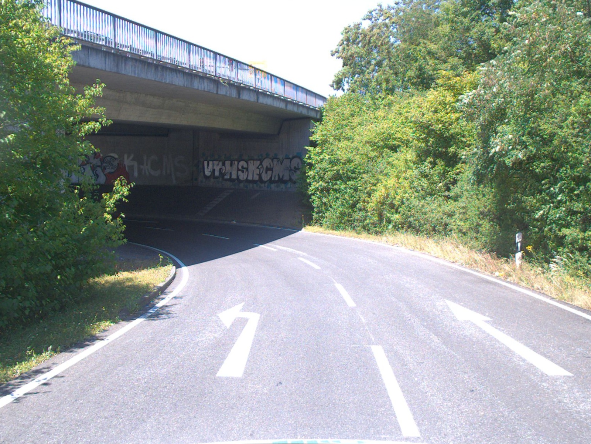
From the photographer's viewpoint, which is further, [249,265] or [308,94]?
[308,94]

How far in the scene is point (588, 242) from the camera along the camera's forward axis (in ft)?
37.9

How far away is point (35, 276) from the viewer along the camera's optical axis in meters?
8.66

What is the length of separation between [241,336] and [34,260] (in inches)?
125

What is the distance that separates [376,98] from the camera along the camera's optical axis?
3816 centimetres

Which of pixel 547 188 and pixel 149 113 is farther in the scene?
pixel 149 113

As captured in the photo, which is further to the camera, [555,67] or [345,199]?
[345,199]

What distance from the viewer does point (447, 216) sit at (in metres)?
21.1

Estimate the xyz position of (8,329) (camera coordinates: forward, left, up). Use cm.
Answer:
(844, 408, -145)

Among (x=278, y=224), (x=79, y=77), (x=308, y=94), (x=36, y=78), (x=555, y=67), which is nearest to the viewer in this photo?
(x=36, y=78)

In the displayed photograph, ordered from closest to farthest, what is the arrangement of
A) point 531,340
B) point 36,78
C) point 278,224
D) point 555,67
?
point 531,340 → point 36,78 → point 555,67 → point 278,224

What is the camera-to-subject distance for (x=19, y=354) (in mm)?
6767

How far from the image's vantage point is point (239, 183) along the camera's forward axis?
4236 cm

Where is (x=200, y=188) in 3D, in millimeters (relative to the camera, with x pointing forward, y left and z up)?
(43018, 6876, 2276)

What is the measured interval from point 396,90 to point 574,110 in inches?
1095

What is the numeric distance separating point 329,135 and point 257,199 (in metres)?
7.75

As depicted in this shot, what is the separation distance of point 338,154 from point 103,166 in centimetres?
2464

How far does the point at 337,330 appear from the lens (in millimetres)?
8146

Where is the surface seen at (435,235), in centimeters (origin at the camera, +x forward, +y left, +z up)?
(2134, -498, -44)

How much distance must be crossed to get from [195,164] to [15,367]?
1555 inches

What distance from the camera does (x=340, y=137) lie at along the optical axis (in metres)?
31.9

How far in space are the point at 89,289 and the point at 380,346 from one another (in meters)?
5.73

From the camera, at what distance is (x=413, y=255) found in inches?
745
